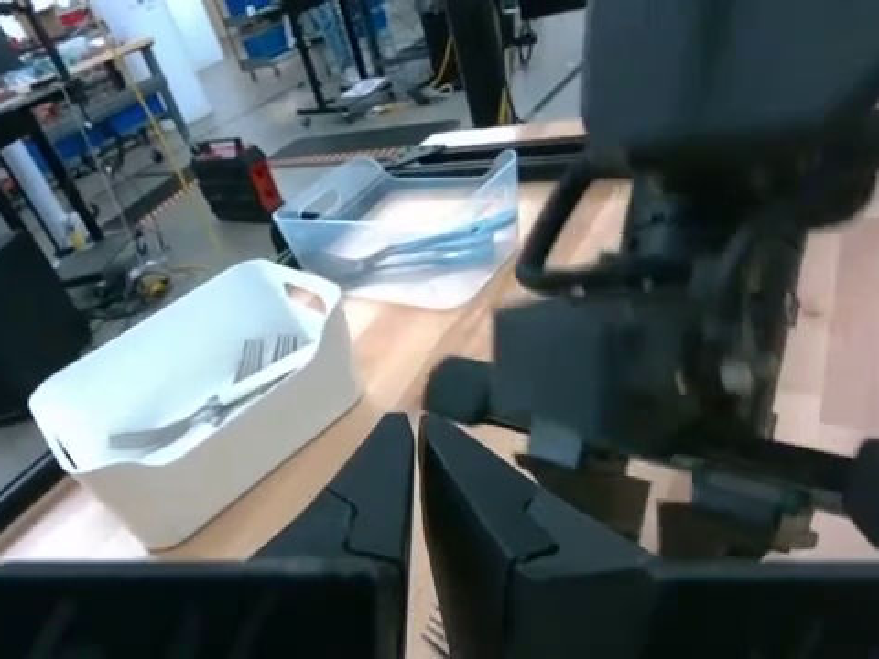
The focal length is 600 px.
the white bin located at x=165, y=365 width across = 17.7 cm
